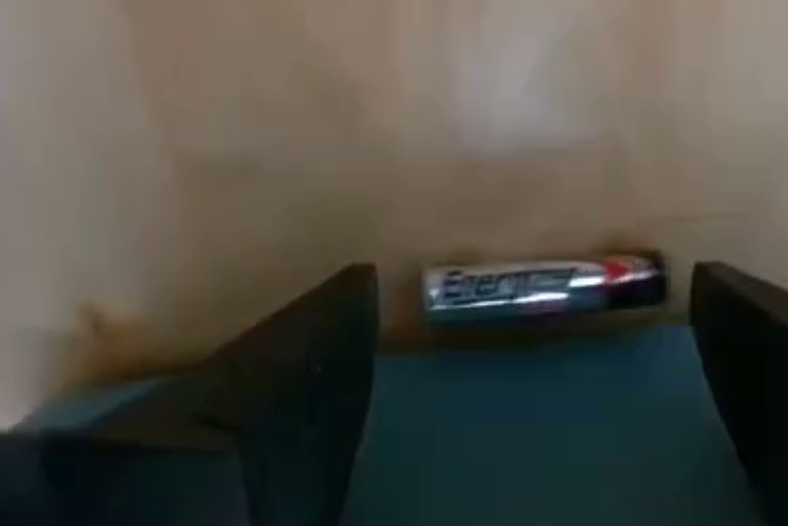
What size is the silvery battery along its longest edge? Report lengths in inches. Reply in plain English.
1.8 in.
